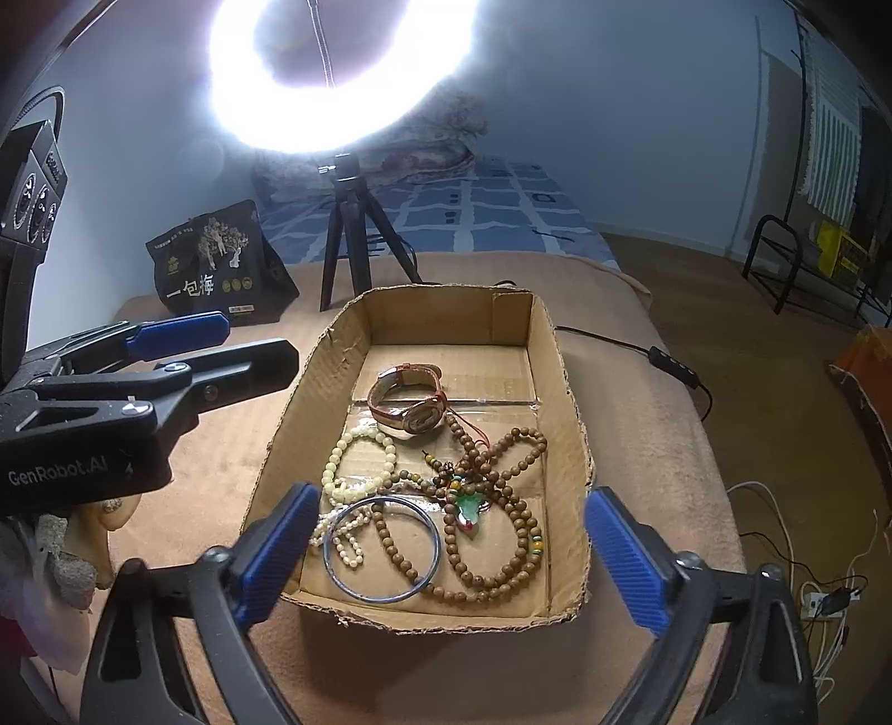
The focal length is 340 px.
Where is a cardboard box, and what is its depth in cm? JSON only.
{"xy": [490, 338], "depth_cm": 32.6}
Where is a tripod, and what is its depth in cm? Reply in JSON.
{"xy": [354, 202], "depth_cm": 29.7}
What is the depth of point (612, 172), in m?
1.204
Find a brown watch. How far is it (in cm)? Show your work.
Location: (419, 416)
Edges: (368, 407), (444, 392)
Apparent span = sqrt((444 - 368)**2 + (407 - 392)**2) = 77 px
True span ~ 6.2 cm
Depth = focal length * true span / apparent span = 340 * 6.2 / 77 = 27.4 cm
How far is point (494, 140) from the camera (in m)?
1.179
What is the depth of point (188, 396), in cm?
8.1
